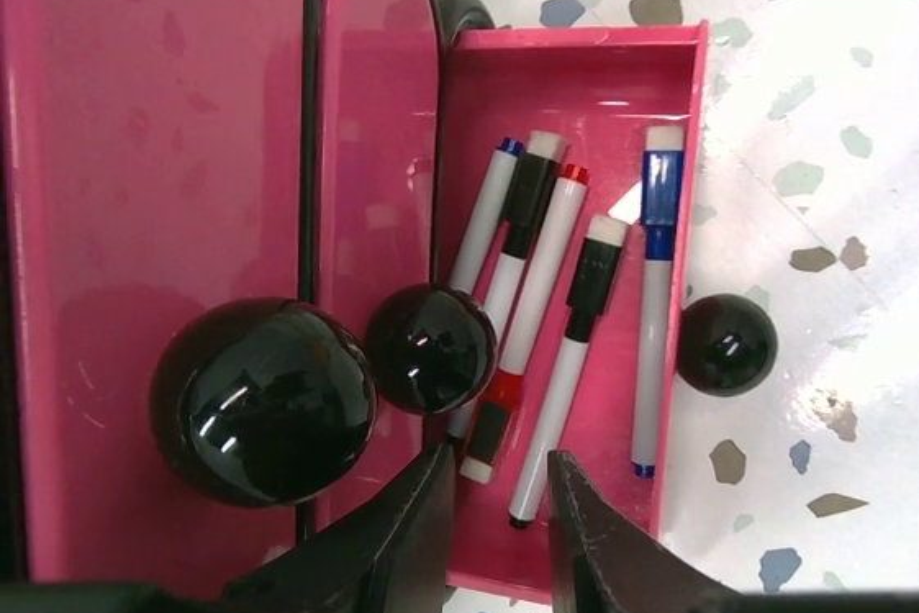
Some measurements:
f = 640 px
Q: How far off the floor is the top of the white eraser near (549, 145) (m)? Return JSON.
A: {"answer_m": 0.027}
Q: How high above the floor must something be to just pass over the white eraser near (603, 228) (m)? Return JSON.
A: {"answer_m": 0.025}
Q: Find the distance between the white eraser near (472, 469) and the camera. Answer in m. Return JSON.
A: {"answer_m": 0.223}
